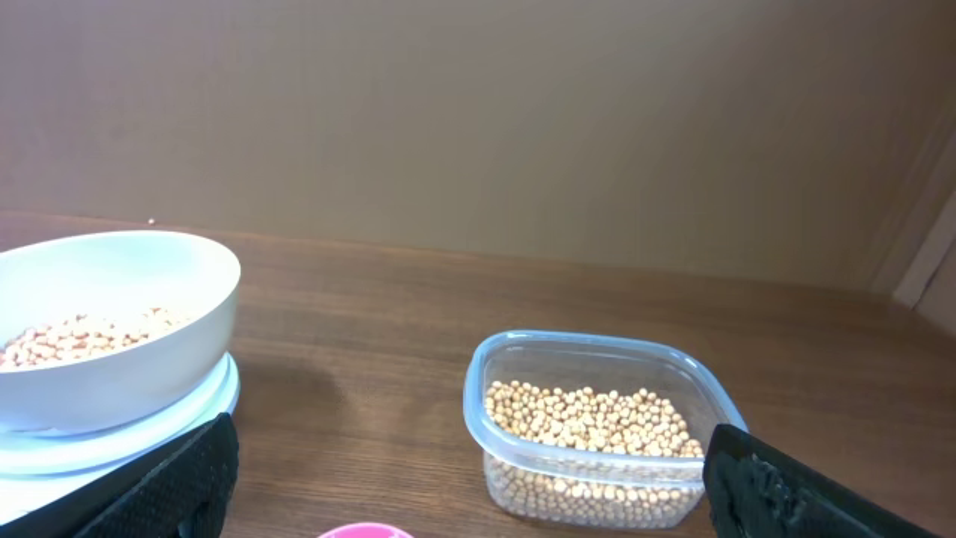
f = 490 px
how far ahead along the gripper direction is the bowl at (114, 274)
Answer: 249 mm
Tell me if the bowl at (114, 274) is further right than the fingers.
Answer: no
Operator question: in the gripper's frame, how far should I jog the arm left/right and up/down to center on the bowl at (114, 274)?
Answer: 269 mm left and 81 mm down
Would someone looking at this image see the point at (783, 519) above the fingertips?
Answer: no
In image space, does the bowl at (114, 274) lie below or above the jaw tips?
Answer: above
